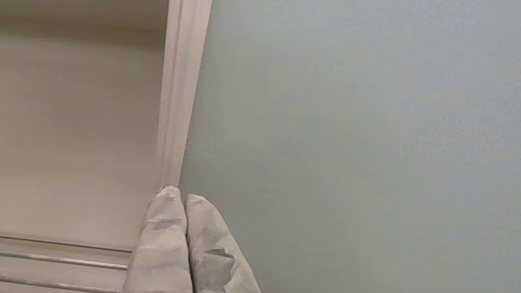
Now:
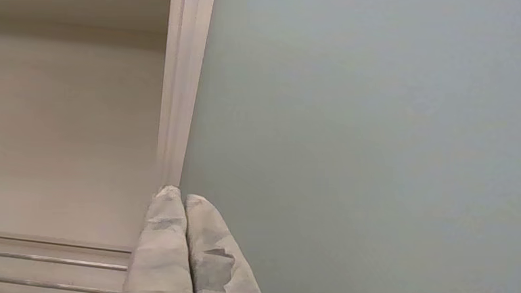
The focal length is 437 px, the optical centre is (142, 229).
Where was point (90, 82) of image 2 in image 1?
[89, 82]
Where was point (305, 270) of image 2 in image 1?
[305, 269]
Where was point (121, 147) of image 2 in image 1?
[121, 146]
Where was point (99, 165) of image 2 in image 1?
[98, 164]
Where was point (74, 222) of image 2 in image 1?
[73, 222]
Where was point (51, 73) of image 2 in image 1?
[50, 72]
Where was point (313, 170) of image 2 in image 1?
[314, 169]
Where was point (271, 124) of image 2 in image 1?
[272, 122]
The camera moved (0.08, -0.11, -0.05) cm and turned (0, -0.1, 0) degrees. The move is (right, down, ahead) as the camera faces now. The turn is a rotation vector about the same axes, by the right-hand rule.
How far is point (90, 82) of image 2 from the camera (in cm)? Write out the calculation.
In image 1: (89, 82)
Lens distortion: small
Without the rotation = (89, 82) rotated by (0, 0.1, 0) degrees = (90, 82)
Disparity in x = 90 − 90 = 0 px, too small to triangulate
Depth ≈ 83.1 cm
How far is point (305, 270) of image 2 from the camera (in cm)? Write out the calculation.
In image 1: (305, 269)
Lens distortion: small
Without the rotation = (305, 269) rotated by (0, 0.1, 0) degrees = (306, 269)
Disparity in x = 306 − 305 = 1 px, too small to triangulate
Depth ≈ 45.7 cm
